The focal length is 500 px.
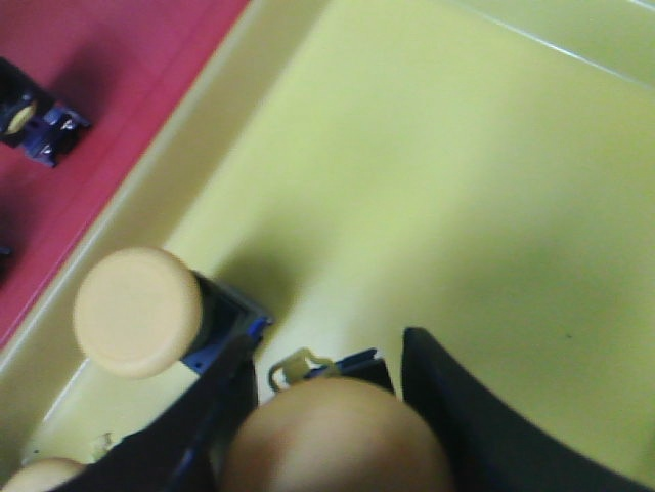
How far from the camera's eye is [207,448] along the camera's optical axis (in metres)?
0.07

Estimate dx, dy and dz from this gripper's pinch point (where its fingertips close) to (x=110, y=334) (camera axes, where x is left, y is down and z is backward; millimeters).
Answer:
(64, -3, -29)

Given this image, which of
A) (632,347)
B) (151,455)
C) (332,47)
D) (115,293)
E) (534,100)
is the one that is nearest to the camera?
(151,455)

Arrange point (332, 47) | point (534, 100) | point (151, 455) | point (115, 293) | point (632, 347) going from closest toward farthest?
point (151, 455), point (115, 293), point (632, 347), point (534, 100), point (332, 47)

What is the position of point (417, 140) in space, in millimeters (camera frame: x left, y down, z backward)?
(-41, -41, -223)

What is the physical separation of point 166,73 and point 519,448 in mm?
241

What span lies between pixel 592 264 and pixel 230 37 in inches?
6.84

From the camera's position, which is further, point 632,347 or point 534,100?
point 534,100

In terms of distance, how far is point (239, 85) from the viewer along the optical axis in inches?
9.01

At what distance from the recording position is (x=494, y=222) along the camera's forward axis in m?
0.21

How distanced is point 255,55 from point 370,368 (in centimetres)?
15.2

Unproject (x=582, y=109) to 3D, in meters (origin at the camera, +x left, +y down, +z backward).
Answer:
(-0.108, -0.052, -0.212)

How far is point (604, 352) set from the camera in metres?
0.19

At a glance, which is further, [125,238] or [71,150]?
[71,150]

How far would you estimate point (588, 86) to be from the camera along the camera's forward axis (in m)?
0.21

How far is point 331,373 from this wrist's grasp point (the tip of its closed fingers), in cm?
2.0

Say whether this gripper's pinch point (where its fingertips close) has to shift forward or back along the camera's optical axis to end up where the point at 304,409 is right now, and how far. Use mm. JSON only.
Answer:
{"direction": "back", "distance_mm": 28}

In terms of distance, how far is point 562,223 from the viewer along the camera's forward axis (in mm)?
202

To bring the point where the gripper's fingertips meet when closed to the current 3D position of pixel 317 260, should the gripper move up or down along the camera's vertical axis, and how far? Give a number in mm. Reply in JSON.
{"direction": "up", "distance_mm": 20}

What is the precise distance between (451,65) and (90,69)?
0.600ft

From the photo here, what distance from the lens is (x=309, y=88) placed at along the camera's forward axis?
0.786 ft

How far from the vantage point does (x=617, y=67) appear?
8.31 inches

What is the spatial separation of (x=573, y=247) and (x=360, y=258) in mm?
84

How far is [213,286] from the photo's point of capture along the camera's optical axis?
0.18 meters

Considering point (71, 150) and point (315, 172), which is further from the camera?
point (71, 150)

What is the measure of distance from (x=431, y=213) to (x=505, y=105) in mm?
57

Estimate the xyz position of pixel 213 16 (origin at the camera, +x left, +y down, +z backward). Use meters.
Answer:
(0.056, -0.110, -0.258)
